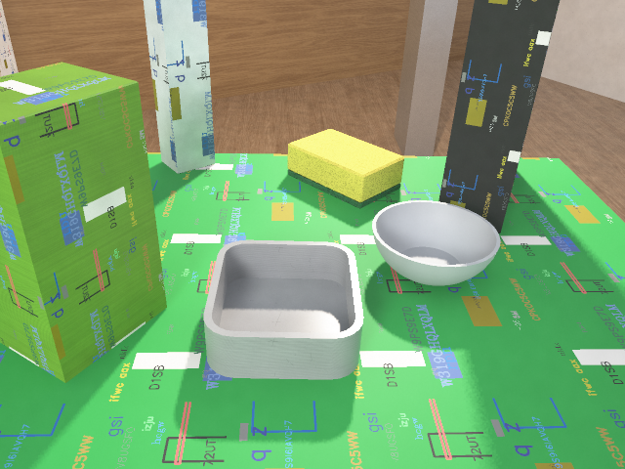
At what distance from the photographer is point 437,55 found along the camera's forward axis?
248.1cm

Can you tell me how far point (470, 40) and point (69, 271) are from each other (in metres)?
0.35

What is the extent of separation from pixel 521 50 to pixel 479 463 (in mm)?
314

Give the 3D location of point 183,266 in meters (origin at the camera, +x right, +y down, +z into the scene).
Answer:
(-0.108, 0.026, 0.464)

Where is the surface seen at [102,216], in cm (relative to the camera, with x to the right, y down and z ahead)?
(-12.6, -1.1, 33.5)

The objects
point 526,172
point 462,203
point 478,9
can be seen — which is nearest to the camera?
point 478,9

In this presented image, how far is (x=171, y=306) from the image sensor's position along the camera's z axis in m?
0.42

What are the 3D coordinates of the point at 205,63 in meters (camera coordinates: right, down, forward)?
(-0.110, -0.176, 0.572)

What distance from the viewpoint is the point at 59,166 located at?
0.30 metres

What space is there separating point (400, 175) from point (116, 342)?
1.104ft

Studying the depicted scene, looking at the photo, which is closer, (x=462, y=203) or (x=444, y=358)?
(x=444, y=358)

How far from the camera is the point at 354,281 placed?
395 millimetres

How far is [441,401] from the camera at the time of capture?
0.35 meters

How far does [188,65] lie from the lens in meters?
0.56

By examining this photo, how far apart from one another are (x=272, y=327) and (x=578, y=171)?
2.66m

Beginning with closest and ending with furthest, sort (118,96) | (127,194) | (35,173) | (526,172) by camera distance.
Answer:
(35,173)
(118,96)
(127,194)
(526,172)

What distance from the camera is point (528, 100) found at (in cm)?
46.1

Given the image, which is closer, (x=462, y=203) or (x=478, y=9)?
(x=478, y=9)

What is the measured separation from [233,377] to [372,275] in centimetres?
15.5

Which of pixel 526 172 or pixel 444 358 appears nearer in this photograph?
pixel 444 358

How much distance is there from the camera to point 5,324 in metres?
0.36

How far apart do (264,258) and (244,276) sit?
2.3 cm

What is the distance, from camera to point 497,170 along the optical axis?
19.66 inches
